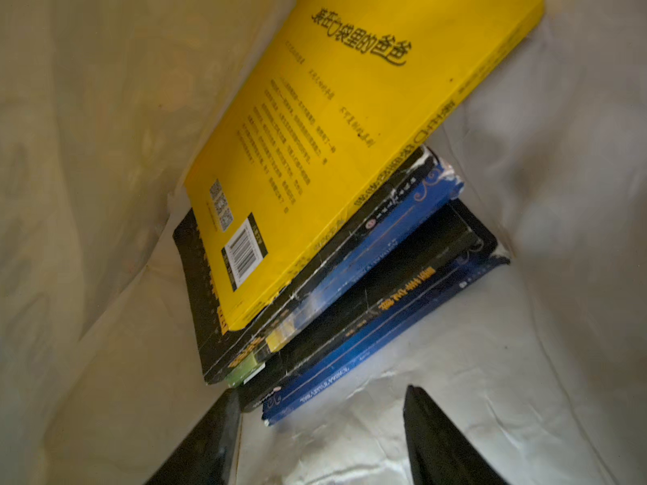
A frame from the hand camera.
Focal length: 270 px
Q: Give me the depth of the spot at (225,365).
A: approx. 6.7 inches
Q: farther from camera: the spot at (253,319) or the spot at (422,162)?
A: the spot at (253,319)
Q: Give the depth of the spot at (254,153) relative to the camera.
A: approx. 7.0 inches
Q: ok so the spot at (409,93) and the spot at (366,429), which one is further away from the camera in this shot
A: the spot at (366,429)
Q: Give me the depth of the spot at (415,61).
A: approx. 4.6 inches
